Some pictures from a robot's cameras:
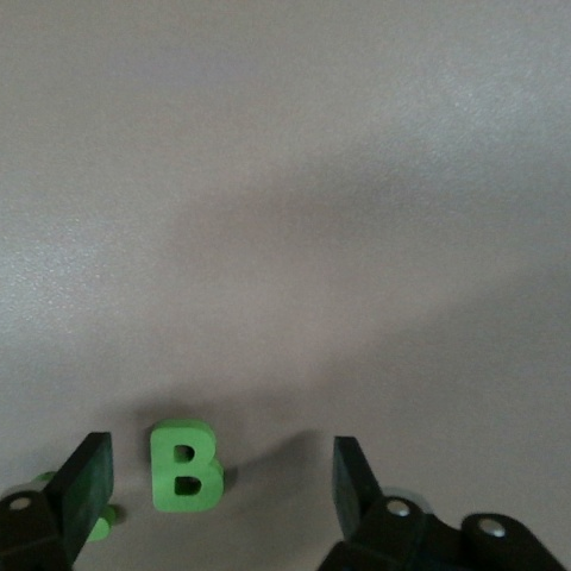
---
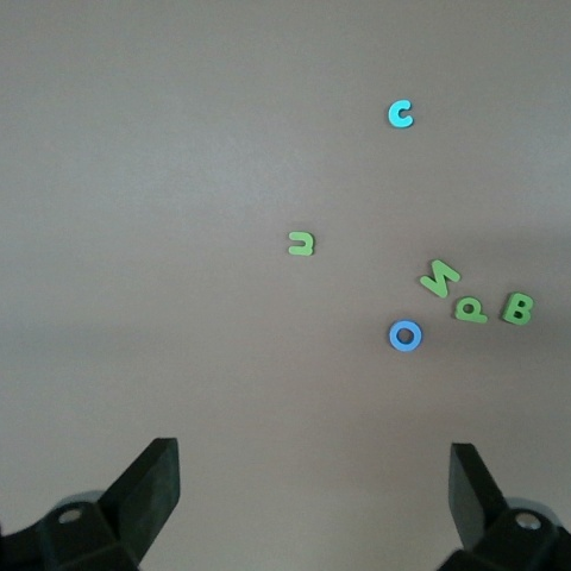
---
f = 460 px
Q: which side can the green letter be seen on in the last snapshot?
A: Right.
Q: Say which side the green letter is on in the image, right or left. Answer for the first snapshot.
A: Left.
